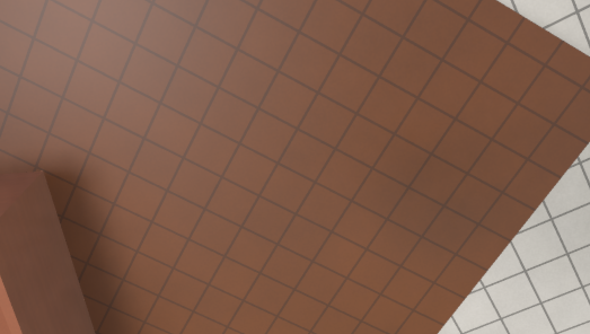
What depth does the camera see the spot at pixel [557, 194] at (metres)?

Approx. 0.239 metres

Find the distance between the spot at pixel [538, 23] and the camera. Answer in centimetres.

Approx. 21.5 centimetres

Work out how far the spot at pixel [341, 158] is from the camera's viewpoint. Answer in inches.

Approx. 9.4 inches

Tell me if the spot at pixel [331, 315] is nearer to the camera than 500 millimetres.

Yes

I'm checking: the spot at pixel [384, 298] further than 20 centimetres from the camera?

Yes

